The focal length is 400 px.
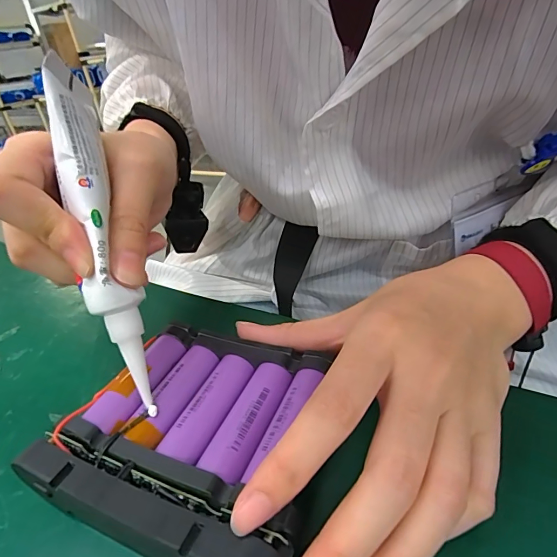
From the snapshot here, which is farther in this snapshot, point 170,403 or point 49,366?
point 49,366

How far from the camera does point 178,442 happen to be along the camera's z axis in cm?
17.0

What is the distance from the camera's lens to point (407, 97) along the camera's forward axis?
219 millimetres

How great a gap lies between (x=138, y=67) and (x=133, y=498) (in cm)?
33.1

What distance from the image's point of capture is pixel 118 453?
0.541 ft

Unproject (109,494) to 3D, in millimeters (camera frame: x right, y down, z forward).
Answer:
(-63, 81, 147)

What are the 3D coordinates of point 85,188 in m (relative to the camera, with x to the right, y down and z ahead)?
(-0.080, -0.037, 0.164)

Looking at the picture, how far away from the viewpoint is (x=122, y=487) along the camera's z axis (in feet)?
0.491

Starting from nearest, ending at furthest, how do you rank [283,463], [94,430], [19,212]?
[283,463] < [19,212] < [94,430]

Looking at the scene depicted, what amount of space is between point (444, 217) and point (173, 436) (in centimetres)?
22.3

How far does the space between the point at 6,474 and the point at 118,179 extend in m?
0.153

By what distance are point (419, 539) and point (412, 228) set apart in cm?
20.4

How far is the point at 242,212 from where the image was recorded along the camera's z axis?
0.338 m

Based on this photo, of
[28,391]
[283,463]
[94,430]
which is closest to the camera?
[283,463]

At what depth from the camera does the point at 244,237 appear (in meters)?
0.361

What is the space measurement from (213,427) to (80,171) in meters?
0.123

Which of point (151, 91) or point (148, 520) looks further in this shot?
point (151, 91)

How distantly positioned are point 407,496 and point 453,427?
0.033 metres

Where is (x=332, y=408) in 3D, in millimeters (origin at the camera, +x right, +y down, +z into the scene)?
(18, 44, 132)

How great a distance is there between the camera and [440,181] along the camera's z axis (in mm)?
269

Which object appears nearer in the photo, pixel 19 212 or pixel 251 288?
pixel 19 212

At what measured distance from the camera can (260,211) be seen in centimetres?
35.3

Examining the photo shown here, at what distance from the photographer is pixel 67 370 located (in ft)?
0.813
